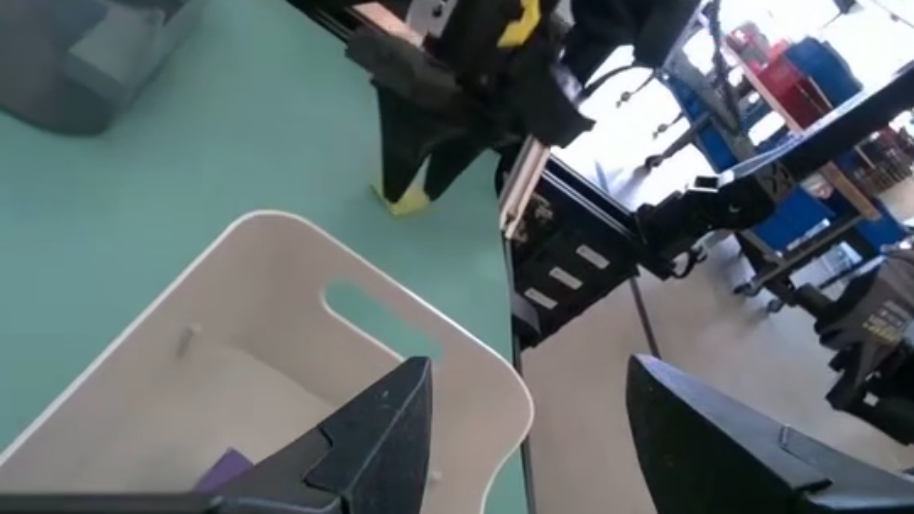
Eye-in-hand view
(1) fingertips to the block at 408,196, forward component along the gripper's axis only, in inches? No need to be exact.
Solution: 12 inches
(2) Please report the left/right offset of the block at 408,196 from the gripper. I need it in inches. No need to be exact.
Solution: left by 2 inches
